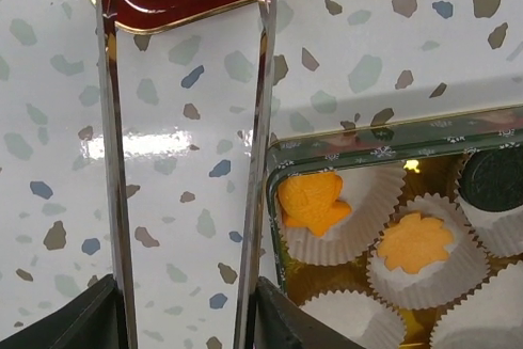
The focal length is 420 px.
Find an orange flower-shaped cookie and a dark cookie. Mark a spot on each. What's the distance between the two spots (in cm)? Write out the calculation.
Orange flower-shaped cookie: pixel (412, 244), depth ≈ 25.1 cm
Dark cookie: pixel (500, 180), depth ≈ 23.0 cm
Difference in the image plane ≈ 5.4 cm
Depth difference = 25.1 - 23.0 = 2.1 cm
Total distance = sqrt(difference in the image plane^2 + depth difference^2) = sqrt(5.4^2 + 2.1^2) = 5.8 cm
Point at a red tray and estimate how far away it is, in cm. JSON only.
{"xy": [152, 6], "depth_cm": 21.1}
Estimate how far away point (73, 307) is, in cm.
10.7
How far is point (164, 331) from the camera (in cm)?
32.5
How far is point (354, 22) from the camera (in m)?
0.217
